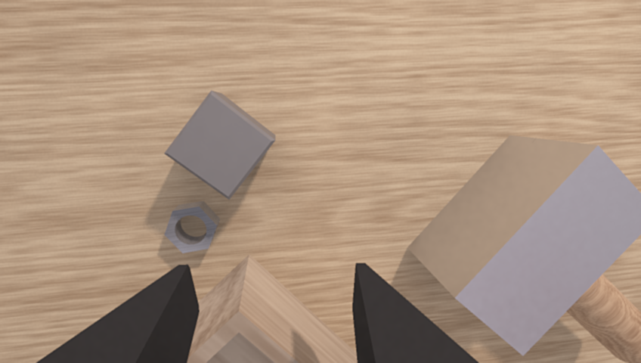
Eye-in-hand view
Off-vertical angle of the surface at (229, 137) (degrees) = 90
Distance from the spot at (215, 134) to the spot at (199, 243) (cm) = 4.4
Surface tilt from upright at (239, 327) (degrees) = 90
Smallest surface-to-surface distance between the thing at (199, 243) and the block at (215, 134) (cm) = 1.2
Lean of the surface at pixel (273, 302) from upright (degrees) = 0
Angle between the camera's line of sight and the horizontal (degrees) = 77
